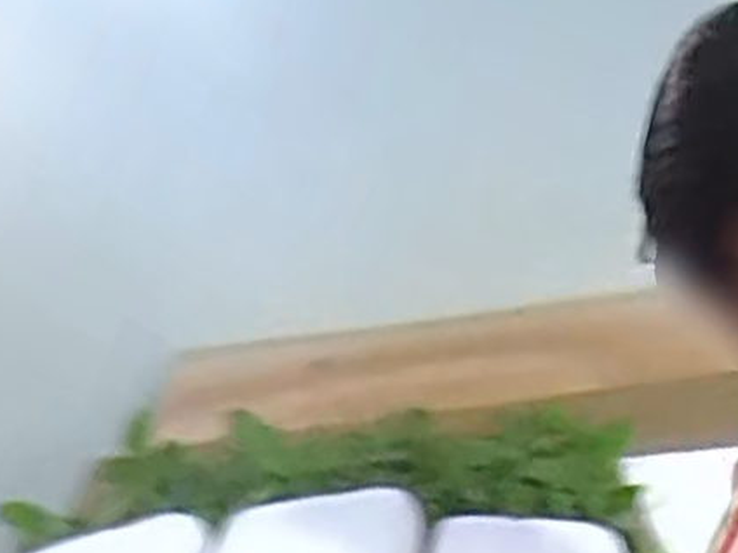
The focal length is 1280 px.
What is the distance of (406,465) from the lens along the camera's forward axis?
1.35 m

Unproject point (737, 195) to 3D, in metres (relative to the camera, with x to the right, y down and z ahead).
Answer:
(0.180, -0.040, 0.614)

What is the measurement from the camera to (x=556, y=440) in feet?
4.47

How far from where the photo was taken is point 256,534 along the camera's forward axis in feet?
3.98

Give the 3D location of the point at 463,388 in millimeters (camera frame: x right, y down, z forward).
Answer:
(144, 170, 1930)

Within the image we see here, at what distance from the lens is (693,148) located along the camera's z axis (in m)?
0.64

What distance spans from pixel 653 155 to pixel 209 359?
4.310ft

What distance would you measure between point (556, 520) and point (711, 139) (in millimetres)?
643

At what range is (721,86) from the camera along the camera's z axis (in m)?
0.63

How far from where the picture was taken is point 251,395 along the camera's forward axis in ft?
6.40

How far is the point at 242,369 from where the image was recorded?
1.93m

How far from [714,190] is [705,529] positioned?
0.71 metres

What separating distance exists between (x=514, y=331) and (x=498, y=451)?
1.727 ft

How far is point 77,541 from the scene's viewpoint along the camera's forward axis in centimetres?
121.5

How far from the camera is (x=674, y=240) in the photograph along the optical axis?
2.111 ft

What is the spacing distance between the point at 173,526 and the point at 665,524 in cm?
48.2

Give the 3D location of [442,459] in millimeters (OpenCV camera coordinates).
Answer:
(79, 196, 1357)
